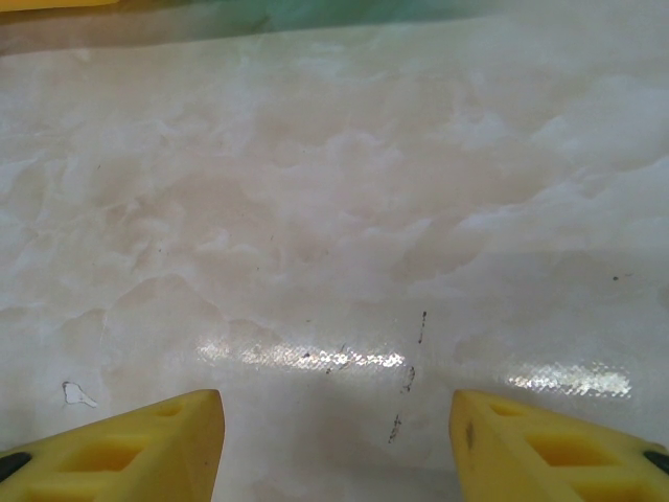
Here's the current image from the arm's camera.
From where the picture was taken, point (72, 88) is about 0.179 meters away.
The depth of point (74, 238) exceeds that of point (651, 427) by 0.059 meters.
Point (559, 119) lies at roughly 0.124 meters from the camera.
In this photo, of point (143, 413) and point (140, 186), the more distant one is point (140, 186).
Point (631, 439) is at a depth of 0.067 meters.
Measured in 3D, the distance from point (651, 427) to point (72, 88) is 0.240 meters.
